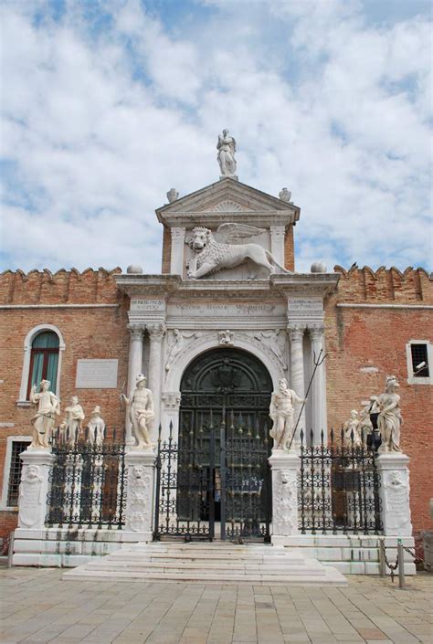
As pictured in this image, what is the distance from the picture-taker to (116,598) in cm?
848

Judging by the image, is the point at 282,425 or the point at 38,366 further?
the point at 38,366

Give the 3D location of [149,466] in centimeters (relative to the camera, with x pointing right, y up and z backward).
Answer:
(-131, -282, -1227)

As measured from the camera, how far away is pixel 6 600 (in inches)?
325

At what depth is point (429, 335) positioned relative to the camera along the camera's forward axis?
17797mm

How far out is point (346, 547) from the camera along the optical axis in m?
11.4

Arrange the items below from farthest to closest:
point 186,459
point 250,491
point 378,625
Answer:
point 186,459 → point 250,491 → point 378,625

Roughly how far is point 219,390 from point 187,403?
96 cm

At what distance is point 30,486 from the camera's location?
1234 cm

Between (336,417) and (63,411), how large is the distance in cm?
755

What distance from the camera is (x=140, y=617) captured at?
728cm

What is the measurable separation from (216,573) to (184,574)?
20.4 inches

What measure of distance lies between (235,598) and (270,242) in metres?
11.7

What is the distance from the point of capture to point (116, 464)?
1650 centimetres

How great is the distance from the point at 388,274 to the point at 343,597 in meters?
11.4

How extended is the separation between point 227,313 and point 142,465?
654 cm

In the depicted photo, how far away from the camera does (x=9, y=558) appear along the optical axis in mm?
11570

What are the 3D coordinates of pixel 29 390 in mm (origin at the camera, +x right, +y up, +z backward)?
(-5397, -1979, -18156)

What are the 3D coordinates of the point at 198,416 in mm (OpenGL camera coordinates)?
(-491, -2592, -17312)

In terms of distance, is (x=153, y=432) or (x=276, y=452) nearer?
(x=276, y=452)

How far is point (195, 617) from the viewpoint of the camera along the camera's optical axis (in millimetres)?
7379

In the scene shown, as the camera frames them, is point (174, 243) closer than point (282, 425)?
No

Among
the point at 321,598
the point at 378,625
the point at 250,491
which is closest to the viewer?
the point at 378,625
